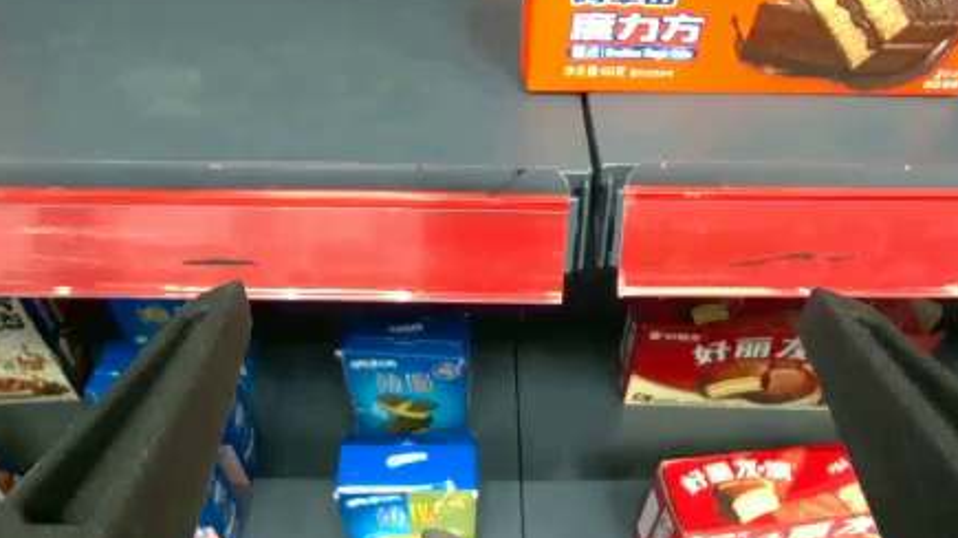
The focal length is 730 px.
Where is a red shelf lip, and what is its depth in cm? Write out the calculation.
Location: (778, 241)
Endpoints: (902, 188), (902, 296)
Size in the image = 296 - 188 = 108 px
Actual size ≈ 4.0 cm
Depth = focal length · actual size / size in the image = 730 · 4.0 / 108 = 27.0 cm
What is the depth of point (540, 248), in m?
0.260
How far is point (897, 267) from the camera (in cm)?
26.5
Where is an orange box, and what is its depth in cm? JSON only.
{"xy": [666, 12], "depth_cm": 26.1}
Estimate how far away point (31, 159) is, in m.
0.253
